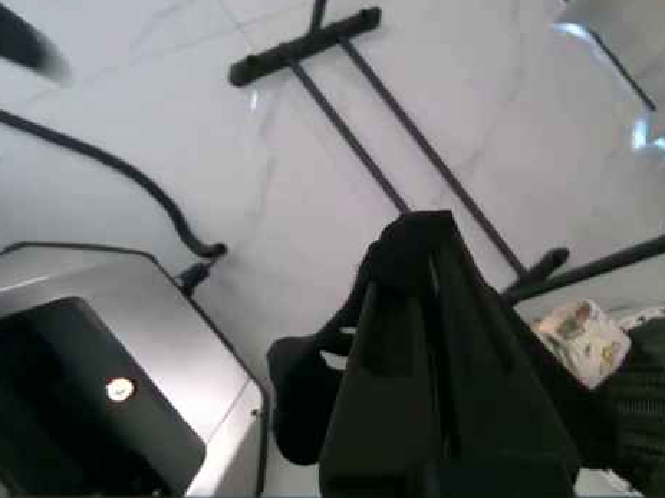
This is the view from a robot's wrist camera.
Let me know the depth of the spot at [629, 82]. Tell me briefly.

The spot at [629, 82] sits about 124.5cm away.

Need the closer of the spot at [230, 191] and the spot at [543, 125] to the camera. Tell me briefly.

The spot at [230, 191], by the look of it.

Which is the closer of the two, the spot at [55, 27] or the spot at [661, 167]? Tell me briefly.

I'd say the spot at [55, 27].

